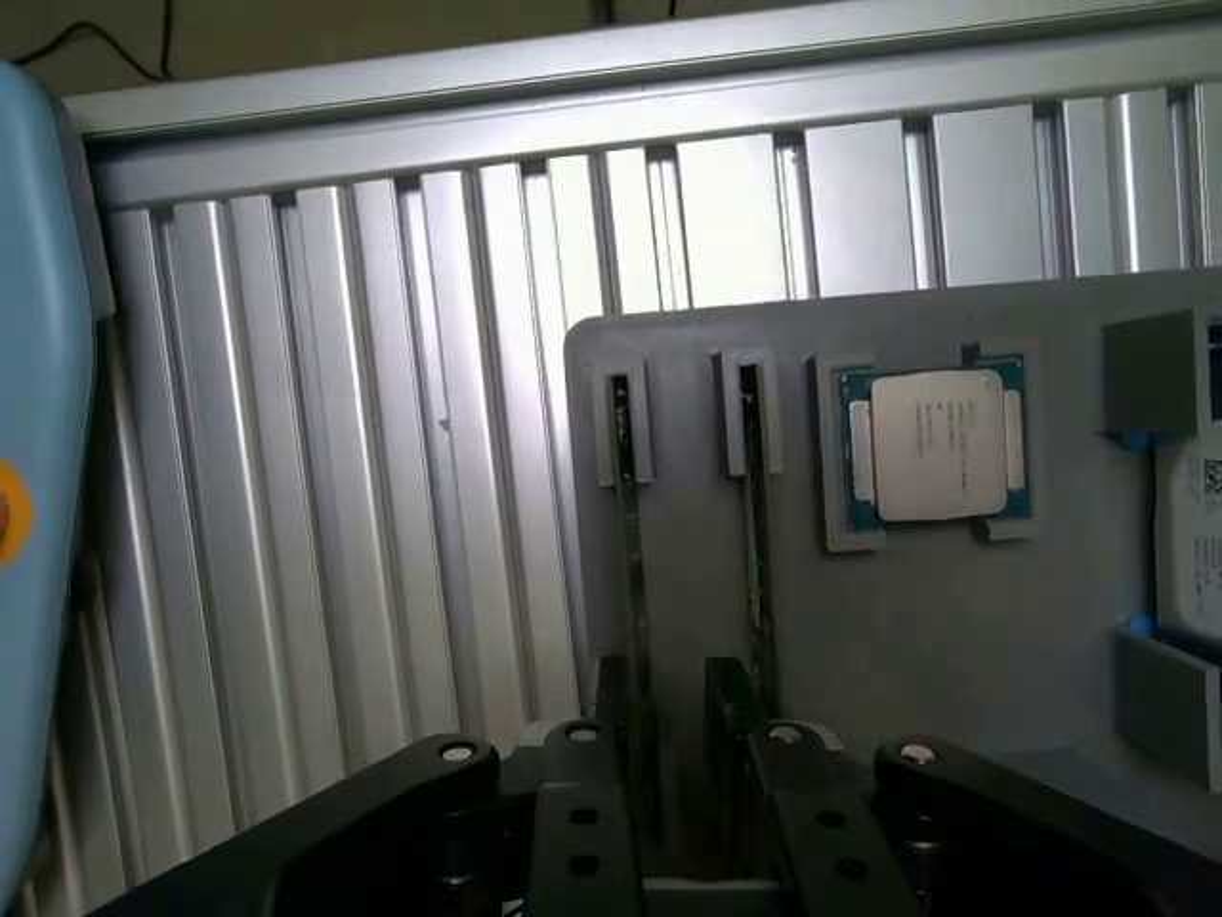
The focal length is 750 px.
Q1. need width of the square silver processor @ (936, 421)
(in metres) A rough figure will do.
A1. about 0.04 m

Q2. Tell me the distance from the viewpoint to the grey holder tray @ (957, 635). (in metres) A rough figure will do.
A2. about 0.23 m

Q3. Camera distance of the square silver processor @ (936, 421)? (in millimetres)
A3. about 214 mm

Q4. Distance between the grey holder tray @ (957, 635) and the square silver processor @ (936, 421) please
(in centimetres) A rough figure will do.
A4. about 7 cm

